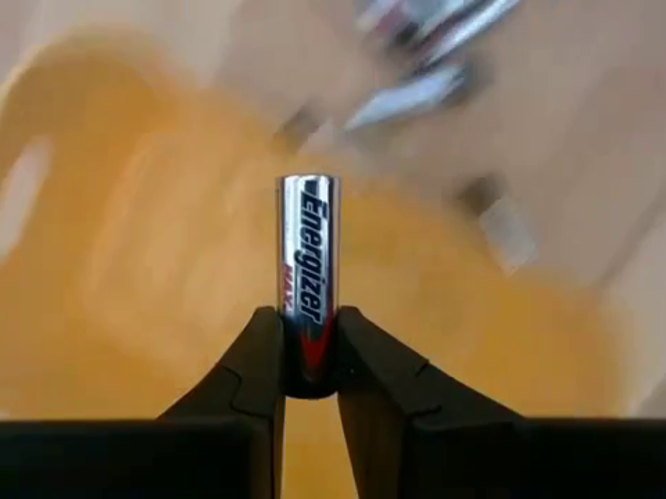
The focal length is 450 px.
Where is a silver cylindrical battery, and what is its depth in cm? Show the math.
Location: (305, 283)
Opposite edges: (308, 175), (308, 397)
Size in the image = 397 - 175 = 222 px
Real size ~ 4.4 cm
Depth = focal length * real size / size in the image = 450 * 4.4 / 222 = 8.9 cm
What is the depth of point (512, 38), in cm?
18.1
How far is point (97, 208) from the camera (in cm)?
22.1
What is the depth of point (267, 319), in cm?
9.8
